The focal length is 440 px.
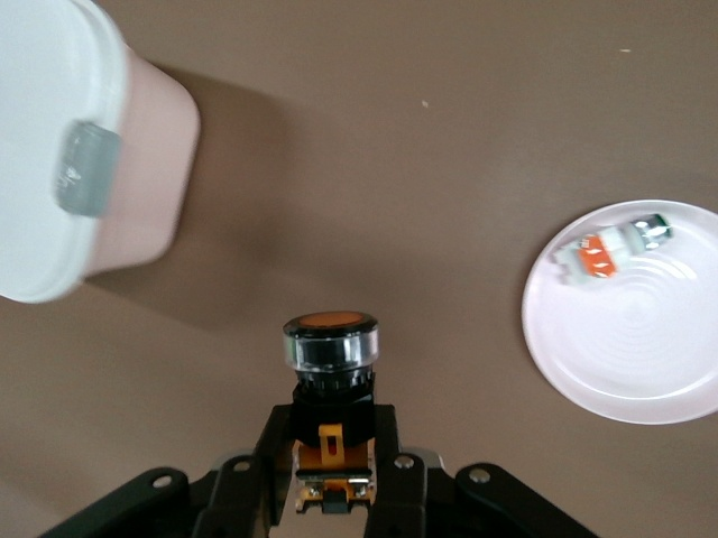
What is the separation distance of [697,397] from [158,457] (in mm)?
542

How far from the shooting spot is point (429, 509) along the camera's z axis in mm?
104

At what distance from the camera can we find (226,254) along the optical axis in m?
0.458

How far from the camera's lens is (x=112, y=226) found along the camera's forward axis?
35.2 cm

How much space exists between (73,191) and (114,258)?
84 millimetres

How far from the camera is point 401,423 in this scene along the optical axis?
42.4 cm

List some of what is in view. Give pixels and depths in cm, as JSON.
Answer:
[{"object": "switch", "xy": [330, 356], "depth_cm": 15.0}]

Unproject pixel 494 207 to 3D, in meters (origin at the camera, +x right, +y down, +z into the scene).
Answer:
(0.119, -0.057, 0.389)

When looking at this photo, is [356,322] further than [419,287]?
No

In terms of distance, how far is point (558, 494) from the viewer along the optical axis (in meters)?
0.393

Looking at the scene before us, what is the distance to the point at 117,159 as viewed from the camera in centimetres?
32.0

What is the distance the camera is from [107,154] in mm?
311

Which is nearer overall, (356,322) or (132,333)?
(356,322)

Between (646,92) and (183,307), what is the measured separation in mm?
485

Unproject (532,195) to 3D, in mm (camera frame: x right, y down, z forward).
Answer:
(150, -66, 381)

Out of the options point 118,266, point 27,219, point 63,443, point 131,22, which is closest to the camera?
point 27,219

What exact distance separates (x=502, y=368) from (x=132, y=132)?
14.62 inches

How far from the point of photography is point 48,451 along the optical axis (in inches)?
21.22
